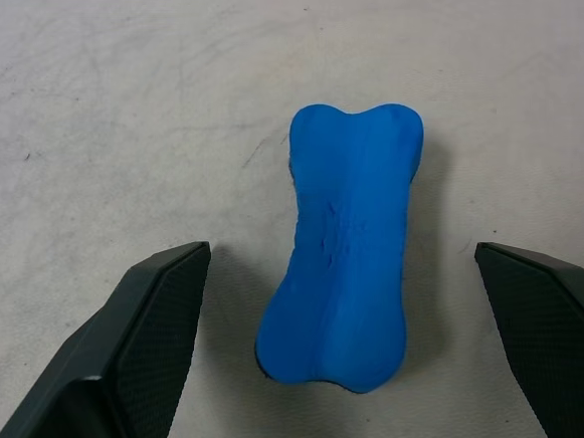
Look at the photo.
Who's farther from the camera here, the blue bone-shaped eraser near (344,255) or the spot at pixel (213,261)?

The spot at pixel (213,261)

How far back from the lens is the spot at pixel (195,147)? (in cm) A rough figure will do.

13 centimetres

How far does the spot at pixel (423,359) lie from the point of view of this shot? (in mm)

95 millimetres

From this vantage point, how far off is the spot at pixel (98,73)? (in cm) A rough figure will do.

14 centimetres

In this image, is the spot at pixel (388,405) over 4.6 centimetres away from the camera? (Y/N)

Y

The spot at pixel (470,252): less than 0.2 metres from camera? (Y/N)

Y

